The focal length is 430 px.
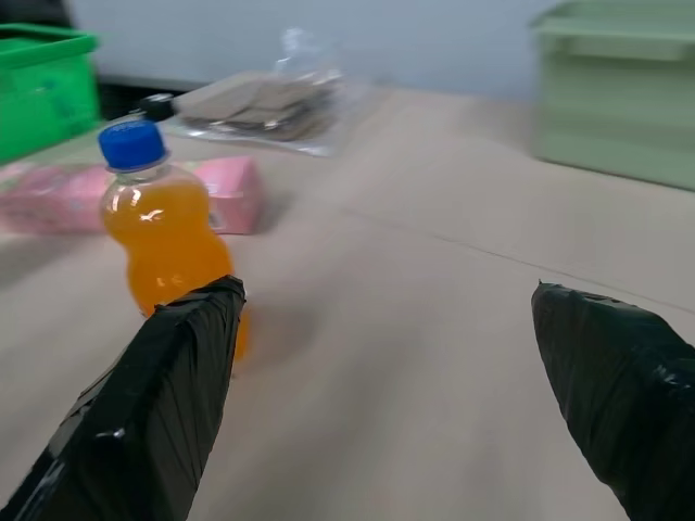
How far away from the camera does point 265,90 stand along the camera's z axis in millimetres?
629

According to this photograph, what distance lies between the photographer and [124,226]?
0.220 metres

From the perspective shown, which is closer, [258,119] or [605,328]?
[605,328]

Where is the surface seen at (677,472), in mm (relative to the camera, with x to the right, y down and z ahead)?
(46, 29, 58)

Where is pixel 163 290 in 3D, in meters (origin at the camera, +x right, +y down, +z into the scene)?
(-0.099, 0.017, 0.237)

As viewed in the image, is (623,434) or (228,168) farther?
(228,168)

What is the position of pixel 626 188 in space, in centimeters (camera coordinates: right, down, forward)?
(27.4, -6.9, 40.8)

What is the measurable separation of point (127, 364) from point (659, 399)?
0.077 metres

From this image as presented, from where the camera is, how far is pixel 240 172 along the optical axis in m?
0.376

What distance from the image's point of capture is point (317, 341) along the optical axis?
0.286m

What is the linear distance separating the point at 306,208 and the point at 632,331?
0.369m

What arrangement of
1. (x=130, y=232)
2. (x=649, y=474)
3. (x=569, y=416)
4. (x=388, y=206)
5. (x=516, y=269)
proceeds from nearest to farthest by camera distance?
1. (x=649, y=474)
2. (x=569, y=416)
3. (x=130, y=232)
4. (x=516, y=269)
5. (x=388, y=206)

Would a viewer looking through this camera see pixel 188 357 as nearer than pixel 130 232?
Yes

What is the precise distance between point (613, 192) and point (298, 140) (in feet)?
1.164

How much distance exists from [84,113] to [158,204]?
58.0 cm

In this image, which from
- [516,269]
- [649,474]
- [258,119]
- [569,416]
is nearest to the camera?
[649,474]

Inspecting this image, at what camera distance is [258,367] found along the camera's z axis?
0.272 meters

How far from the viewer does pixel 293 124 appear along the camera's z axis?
550 mm

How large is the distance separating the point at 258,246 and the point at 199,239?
14.8cm

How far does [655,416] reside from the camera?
6.1cm

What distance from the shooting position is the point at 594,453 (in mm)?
74

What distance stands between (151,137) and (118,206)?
0.040 meters

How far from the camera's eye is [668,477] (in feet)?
0.195
